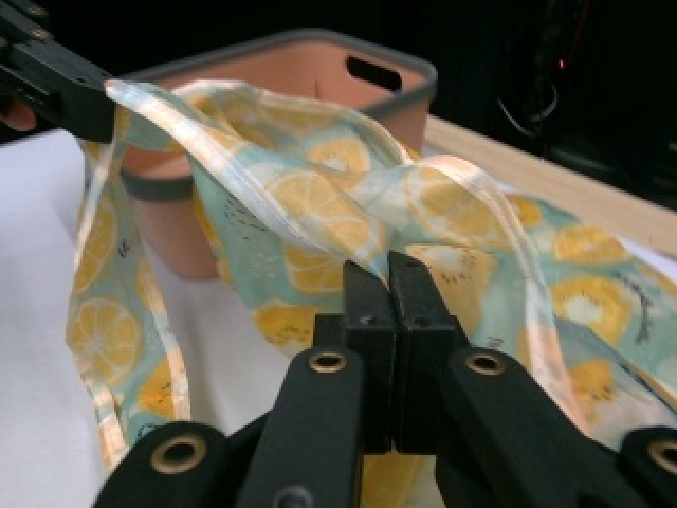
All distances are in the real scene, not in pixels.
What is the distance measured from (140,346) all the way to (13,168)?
0.361 metres

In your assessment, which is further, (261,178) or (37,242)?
(37,242)

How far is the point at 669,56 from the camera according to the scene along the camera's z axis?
4.582 feet

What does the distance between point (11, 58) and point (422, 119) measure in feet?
0.964

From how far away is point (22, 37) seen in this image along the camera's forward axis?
0.621 feet

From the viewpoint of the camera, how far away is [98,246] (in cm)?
20.3

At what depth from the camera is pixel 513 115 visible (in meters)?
1.644

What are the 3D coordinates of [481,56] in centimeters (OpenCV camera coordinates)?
(43.6, -60.5, 140.5)

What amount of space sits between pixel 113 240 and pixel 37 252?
0.212m

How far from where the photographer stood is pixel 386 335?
0.077 meters

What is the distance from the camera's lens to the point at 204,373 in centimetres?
26.7

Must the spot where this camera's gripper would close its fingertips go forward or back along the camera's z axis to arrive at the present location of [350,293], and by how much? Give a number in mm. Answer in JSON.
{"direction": "back", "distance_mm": 23}

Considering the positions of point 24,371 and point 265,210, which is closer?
point 265,210

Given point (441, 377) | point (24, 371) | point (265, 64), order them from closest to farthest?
point (441, 377) < point (24, 371) < point (265, 64)

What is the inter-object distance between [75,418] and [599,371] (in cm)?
28.7

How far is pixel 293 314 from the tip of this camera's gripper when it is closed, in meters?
0.059

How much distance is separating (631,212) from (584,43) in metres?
1.398

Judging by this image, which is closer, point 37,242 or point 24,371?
point 24,371

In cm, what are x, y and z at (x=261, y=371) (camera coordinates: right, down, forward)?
(-4.5, 6.8, 26.6)

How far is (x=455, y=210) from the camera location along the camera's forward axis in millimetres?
134

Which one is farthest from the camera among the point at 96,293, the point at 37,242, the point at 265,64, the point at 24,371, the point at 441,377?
the point at 265,64

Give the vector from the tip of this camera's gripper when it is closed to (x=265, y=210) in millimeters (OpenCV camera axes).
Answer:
(-27, -18, 10)

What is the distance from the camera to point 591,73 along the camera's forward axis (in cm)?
154.9

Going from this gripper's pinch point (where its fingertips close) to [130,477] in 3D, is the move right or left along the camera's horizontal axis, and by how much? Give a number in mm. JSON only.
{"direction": "left", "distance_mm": 32}

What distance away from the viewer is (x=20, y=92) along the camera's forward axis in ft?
0.569

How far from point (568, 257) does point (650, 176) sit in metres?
1.605

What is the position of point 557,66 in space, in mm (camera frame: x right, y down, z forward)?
(739, -633, 1551)
